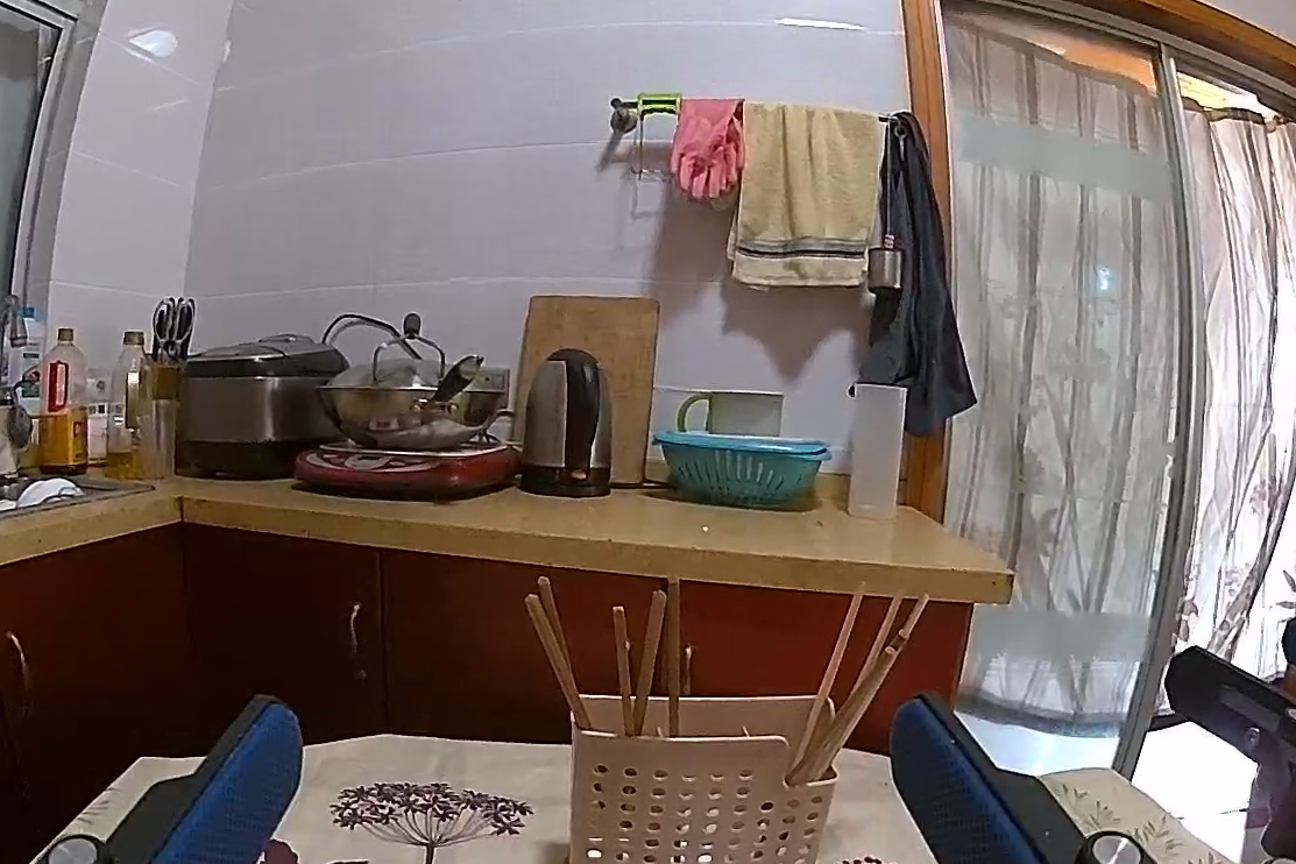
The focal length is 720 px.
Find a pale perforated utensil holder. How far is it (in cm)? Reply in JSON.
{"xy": [699, 820], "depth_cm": 43.3}
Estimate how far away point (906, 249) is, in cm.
112.4
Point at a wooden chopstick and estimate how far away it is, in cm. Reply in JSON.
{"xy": [537, 610], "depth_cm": 39.5}
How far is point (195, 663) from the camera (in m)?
0.97
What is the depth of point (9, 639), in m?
0.62
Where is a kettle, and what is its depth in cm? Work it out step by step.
Position in the image: (569, 399)
Endpoints: (524, 421), (611, 423)
Apparent size = √((611 − 524)² + (423 − 421)²) = 87 px
Actual size ≈ 13.8 cm
Distance = focal length × actual size / apparent size = 720 × 13.8 / 87 = 114.2 cm
